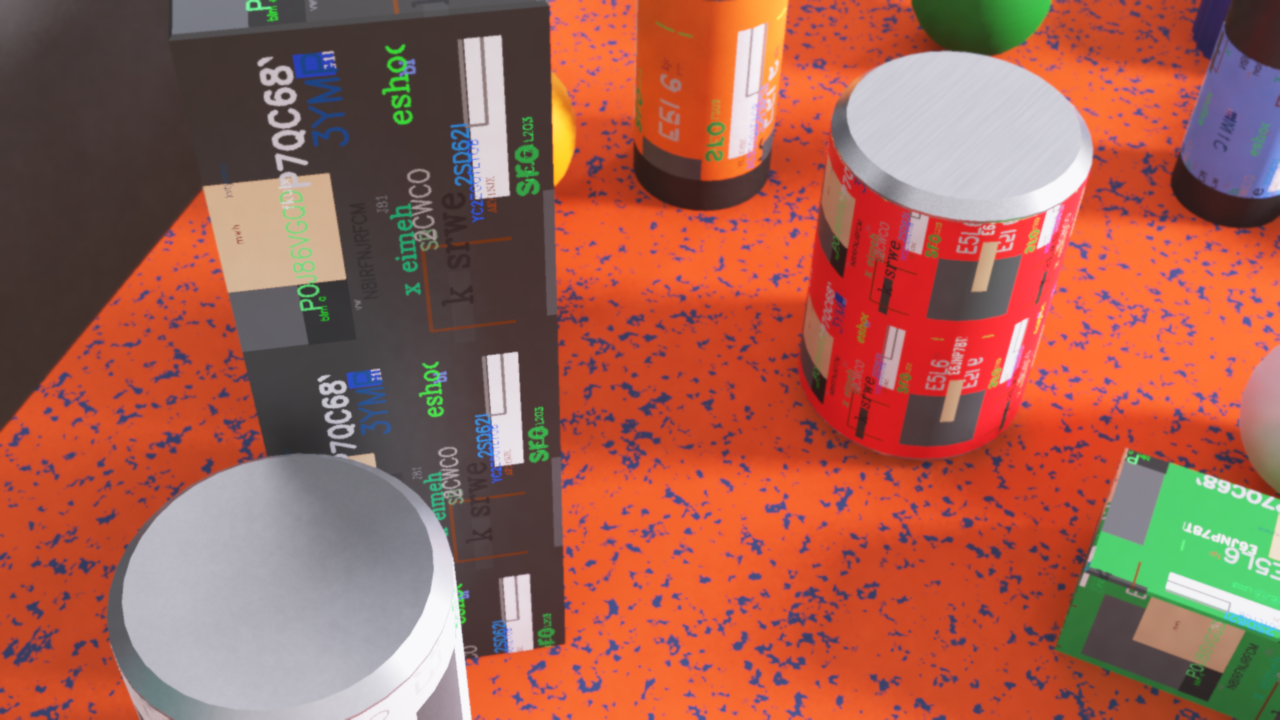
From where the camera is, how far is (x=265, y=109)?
307 mm

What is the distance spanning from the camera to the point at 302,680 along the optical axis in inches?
12.91

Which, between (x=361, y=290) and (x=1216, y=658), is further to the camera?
(x=1216, y=658)

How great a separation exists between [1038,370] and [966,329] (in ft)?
0.285

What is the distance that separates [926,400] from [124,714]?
0.249 meters

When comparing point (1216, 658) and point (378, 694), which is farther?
point (1216, 658)

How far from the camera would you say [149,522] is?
0.356 meters

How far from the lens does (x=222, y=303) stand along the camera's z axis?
0.554 meters

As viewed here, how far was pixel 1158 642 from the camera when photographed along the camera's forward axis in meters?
0.443

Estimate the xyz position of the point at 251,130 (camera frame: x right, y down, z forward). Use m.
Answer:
(-0.075, -0.044, 0.310)

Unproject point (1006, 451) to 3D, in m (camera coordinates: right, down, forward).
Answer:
(0.118, 0.029, 0.516)

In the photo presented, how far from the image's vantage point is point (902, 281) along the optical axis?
0.455 meters

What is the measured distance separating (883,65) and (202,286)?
24.8 cm

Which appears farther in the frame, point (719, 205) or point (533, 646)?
point (719, 205)

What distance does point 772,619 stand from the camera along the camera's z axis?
471 mm

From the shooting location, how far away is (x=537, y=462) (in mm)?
400

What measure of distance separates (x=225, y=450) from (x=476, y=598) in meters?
0.119
